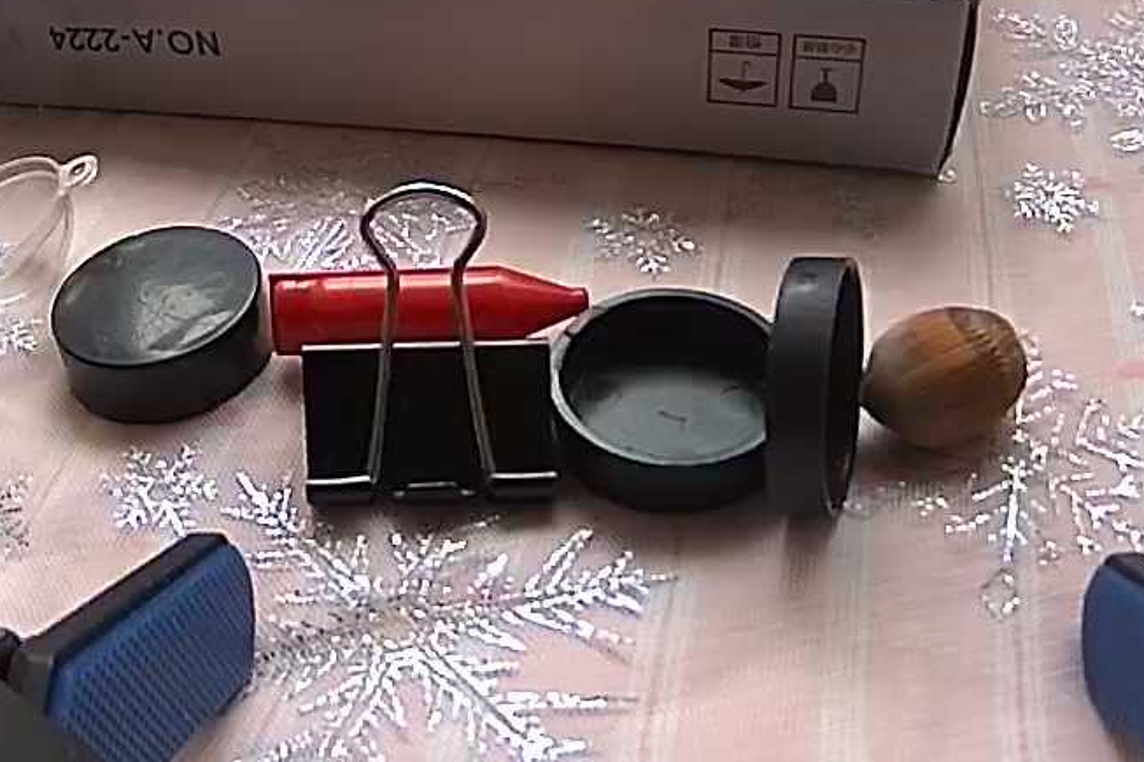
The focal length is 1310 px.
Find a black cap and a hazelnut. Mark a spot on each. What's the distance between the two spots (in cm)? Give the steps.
Black cap: pixel (670, 423), depth ≈ 17.3 cm
Hazelnut: pixel (946, 377), depth ≈ 17.1 cm
Gap in the image plane ≈ 3.7 cm
Depth gap = 17.3 - 17.1 = 0.2 cm
Straight-line distance = √(gap in the image plane² + depth gap²) = √(3.7² + 0.2²) = 3.7 cm
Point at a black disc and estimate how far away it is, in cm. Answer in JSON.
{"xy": [162, 317], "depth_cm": 17.7}
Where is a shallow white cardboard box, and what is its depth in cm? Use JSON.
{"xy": [274, 48], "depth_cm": 22.5}
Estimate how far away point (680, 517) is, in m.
0.167
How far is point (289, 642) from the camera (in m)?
0.148
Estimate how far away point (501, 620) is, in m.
0.153
